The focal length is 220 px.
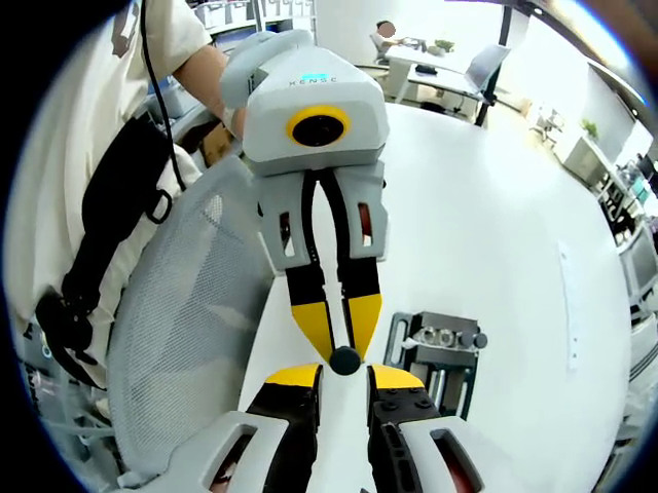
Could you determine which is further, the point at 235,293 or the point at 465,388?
the point at 235,293

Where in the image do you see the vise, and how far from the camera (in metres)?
(444, 354), 0.217 metres

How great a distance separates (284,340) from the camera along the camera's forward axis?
0.28 metres

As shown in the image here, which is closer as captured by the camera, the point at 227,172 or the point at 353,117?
the point at 353,117

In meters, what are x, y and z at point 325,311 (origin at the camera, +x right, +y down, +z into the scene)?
(-0.008, 0.030, 0.127)

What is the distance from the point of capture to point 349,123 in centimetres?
8.3

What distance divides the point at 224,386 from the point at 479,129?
37.66 inches

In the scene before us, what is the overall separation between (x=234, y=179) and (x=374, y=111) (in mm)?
249

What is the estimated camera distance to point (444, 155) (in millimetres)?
445

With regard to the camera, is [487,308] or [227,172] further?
[487,308]

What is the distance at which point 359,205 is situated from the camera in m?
0.13

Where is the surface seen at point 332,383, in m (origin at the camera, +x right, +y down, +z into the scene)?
(-0.008, 0.156, 0.249)

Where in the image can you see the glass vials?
[440,335]

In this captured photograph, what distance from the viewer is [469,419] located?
0.21 meters

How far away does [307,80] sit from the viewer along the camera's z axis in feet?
0.20

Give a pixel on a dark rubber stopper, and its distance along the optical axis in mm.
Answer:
(344, 359), 118 mm

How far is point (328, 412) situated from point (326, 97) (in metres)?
0.30

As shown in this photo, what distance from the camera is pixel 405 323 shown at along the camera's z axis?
278mm

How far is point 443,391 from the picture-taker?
209 mm

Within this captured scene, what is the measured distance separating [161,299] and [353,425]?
290 mm

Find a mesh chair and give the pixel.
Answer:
(195, 339)
